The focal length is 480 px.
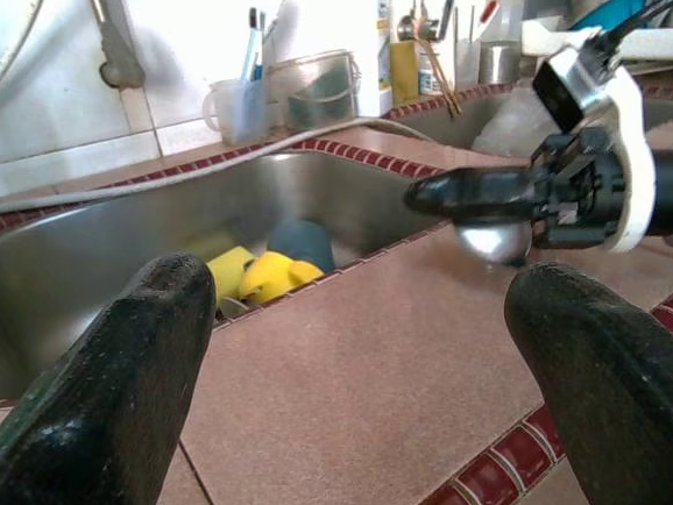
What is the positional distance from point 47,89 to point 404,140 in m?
0.410

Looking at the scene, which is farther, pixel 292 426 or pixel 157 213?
pixel 157 213

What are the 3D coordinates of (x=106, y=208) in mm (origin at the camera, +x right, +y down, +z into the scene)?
(-251, -48, 503)

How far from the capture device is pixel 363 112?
678 millimetres

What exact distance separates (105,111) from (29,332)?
269mm

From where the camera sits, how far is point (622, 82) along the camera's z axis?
0.760 ft

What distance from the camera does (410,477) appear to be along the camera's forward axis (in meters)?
0.170

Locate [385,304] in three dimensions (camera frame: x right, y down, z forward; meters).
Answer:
(0.028, 0.029, 0.267)

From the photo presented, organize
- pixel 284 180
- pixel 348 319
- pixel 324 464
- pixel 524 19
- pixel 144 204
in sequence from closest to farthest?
pixel 324 464 < pixel 348 319 < pixel 144 204 < pixel 284 180 < pixel 524 19

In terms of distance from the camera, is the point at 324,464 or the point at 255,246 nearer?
the point at 324,464

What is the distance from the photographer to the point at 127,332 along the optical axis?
67 millimetres

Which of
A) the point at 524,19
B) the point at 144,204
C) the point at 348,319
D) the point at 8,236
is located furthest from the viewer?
the point at 524,19

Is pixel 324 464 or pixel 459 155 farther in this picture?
pixel 459 155

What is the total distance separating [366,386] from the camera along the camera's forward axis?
0.211 metres

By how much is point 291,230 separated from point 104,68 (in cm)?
28.6

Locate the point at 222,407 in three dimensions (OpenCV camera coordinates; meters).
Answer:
(-0.051, 0.069, 0.207)

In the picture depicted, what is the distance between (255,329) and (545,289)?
0.188 meters

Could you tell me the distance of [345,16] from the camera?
63.1cm

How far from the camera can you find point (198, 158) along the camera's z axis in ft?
1.924

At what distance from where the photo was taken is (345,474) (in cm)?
17.4

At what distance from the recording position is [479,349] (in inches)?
8.93

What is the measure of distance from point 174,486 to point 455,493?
103mm

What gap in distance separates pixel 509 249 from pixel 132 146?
1.632 feet
